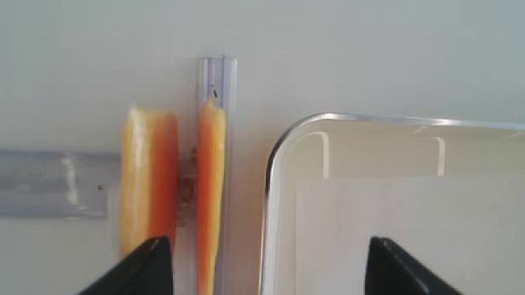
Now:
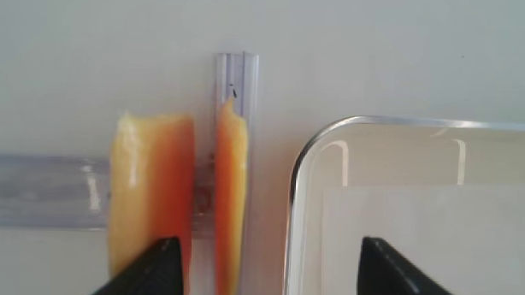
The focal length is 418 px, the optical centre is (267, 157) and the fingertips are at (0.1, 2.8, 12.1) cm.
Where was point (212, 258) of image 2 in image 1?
[194, 245]
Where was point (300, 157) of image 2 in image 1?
[274, 150]
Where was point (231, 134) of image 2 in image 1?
[213, 129]
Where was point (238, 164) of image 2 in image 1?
[220, 155]
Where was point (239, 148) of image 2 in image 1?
[221, 141]
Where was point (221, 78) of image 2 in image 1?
[202, 79]
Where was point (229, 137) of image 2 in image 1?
[211, 131]
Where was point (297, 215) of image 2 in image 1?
[272, 203]
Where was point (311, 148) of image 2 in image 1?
[285, 141]
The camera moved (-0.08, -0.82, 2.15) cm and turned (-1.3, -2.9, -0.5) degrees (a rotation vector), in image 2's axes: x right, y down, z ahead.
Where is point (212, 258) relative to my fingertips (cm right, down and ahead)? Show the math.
Match in image 1: (194, 245)
Lens distortion: small
With the camera's turn undone = (194, 245) rotated by (1.3, 2.9, 0.5) degrees = (215, 234)
Parallax in y = 234 - 258 = -24 px
Pixels from centre = 234 - 157 = 77 px
Depth = (focal length · move down - pixels from centre · move ahead) / parallax = (418 · (-0.82) - 77 · 2.15) / (-24) = (-342.76 - 165.55) / (-24) = -508.31 / (-24) = 21.2 cm
Right of the camera = (x - centre x) · depth / focal length = (212 - 267) · 21.2 / 418 = -2.8 cm
Down from the camera = (y - centre y) · depth / focal length = (258 - 157) · 21.2 / 418 = 5.1 cm
Offset = (right, down, depth) - fingertips = (-2.8, 5.1, 21.2) - (0.1, 2.8, 12.1) = (-2.9, 2.3, 9.1) cm
Between the fingers? no
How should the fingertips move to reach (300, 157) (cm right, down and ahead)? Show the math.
Match in image 1: (274, 150)
Lens distortion: small
With the camera's turn undone = (274, 150) rotated by (1.3, 2.9, 0.5) degrees = (295, 141)
Parallax in y = 141 - 157 = -16 px
Pixels from centre = 141 - 157 = -16 px
Depth = (focal length · move down - pixels from centre · move ahead) / parallax = (418 · (-0.82) - (-16) · 2.15) / (-16) = (-342.76 - (-34.4)) / (-16) = -308.36 / (-16) = 19.3 cm
Right of the camera = (x - centre x) · depth / focal length = (300 - 267) · 19.3 / 418 = 1.5 cm
Down from the camera = (y - centre y) · depth / focal length = (157 - 157) · 19.3 / 418 = 0.0 cm
Offset = (right, down, depth) - fingertips = (1.5, 0.0, 19.3) - (0.1, 2.8, 12.1) = (1.4, -2.8, 7.2) cm
Between the fingers? no
